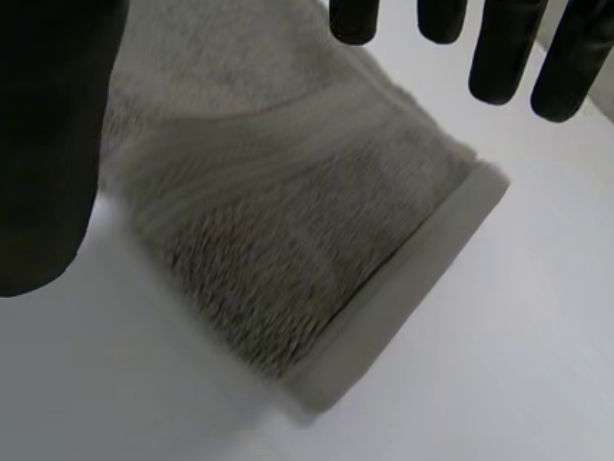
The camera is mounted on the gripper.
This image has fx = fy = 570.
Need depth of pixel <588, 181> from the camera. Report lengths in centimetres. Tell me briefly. Seen from the camera, pixel <588, 181> lies at a depth of 45.9 centimetres.
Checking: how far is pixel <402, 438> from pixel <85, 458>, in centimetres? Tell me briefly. In the real scene, pixel <402, 438> and pixel <85, 458> are separated by 12.4 centimetres, point to point.
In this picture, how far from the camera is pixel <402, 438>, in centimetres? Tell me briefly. Pixel <402, 438> lies at roughly 23.3 centimetres from the camera.
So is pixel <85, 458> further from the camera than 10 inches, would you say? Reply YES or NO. NO.
